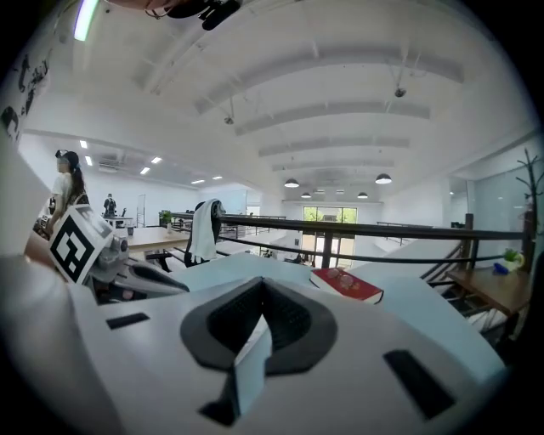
Input: I need to know which is nearer the camera, the surface at column 164, row 228 or the surface at column 359, row 218.
Output: The surface at column 164, row 228
Input: What is the direct line distance between the surface at column 359, row 218 and the surface at column 251, row 131? In meters, please.
Output: Approximately 5.77 m
Input: How far is the surface at column 331, row 228 from me, looking through this camera? In meters, please.
Output: Approximately 0.83 m
Input: Estimate depth: the surface at column 279, row 111. In meters, please.
Output: Approximately 2.75 m
Input: The surface at column 164, row 228 and the surface at column 352, row 144: distance? In meters, please.
Output: Approximately 5.26 m
Input: Is distance camera to the surface at column 195, row 108 smaller than 5.4 m?
Output: Yes
Input: Depth estimate for the surface at column 352, row 144, please. In meters, please.
Output: Approximately 3.37 m
Input: depth of the surface at column 251, row 131
In meters, please.
Output: Approximately 3.31 m
